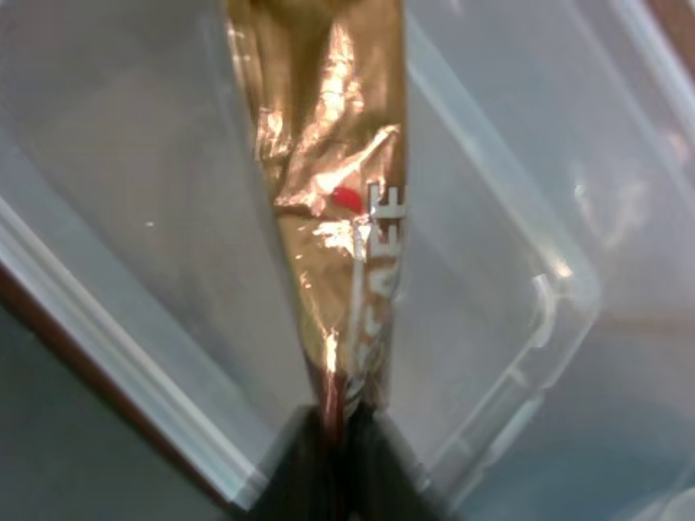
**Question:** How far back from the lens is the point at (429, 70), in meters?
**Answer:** About 0.241 m.

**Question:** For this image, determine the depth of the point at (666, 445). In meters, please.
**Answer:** About 0.174 m.

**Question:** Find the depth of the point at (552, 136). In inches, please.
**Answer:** About 10.5 in.

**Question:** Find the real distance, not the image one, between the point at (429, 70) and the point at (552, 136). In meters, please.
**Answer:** About 0.083 m.

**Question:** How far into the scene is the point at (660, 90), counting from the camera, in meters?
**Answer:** About 0.315 m.

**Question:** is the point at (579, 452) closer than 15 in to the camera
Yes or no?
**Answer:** Yes.

